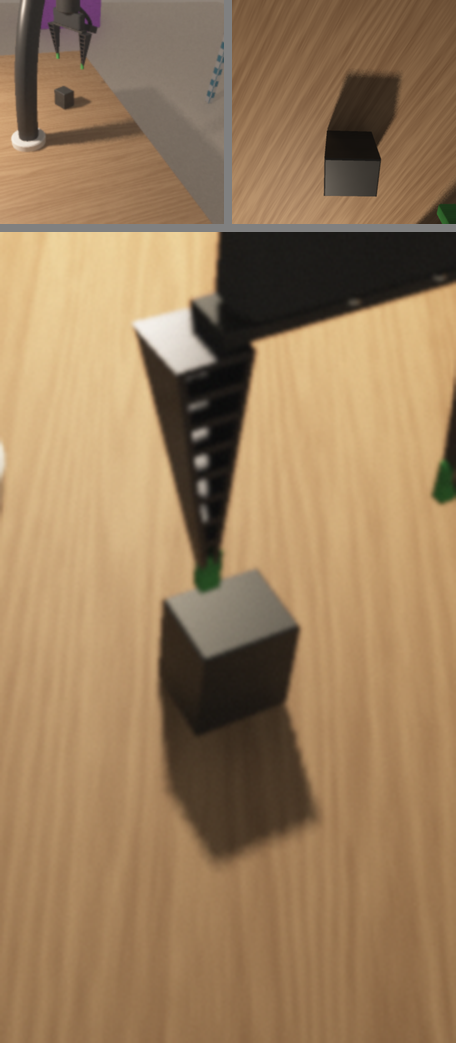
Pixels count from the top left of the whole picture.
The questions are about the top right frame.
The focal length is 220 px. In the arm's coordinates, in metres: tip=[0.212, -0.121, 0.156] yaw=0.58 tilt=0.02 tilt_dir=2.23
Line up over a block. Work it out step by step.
Block: pixel (351, 164)
Going straight down, the gripper lands at: (335, 113)
Offset right in the picture ~ 0.015 m
Offset up in the picture ~ -0.025 m
Picture right, in the arm's axes = (cos(yaw), sin(yaw)) = (cos(0.58), sin(0.58)) = (0.836, 0.548)
Picture up, in the arm's axes = (-sin(yaw), cos(yaw)) = (-0.548, 0.836)
Move = offset right * picture right + offset up * picture up = 0.015 * (0.836, 0.548) + (-0.025) * (-0.548, 0.836) = (0.026, -0.013) m
Target = tip + move = (0.212, -0.121) + (0.026, -0.013) = (0.238, -0.134) m
Distance to move = sqrt(0.026**2 + (-0.013)**2) = 0.029 m
Already lined up (within 0.02 m)? 0.029 >= 0.02, so no
